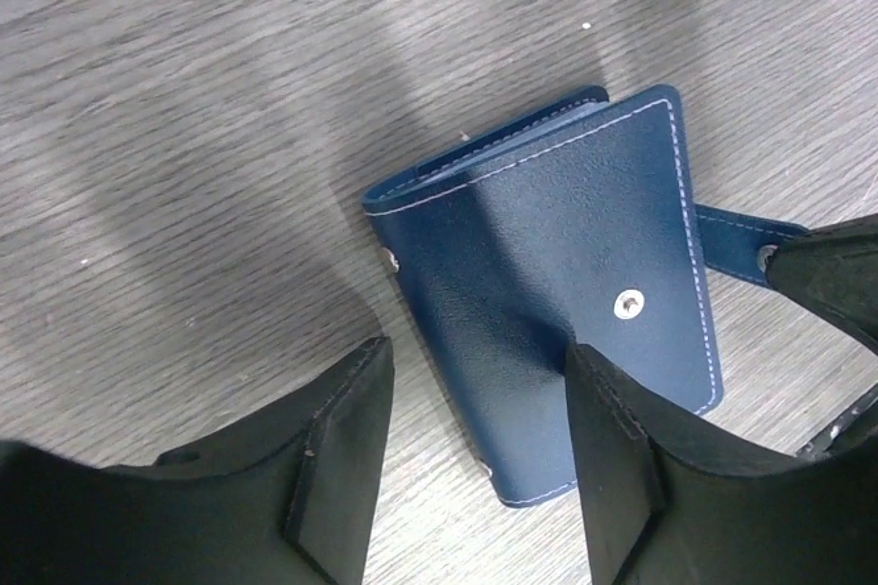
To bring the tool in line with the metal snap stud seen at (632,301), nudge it right.
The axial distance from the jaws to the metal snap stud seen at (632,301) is 1.3 cm.
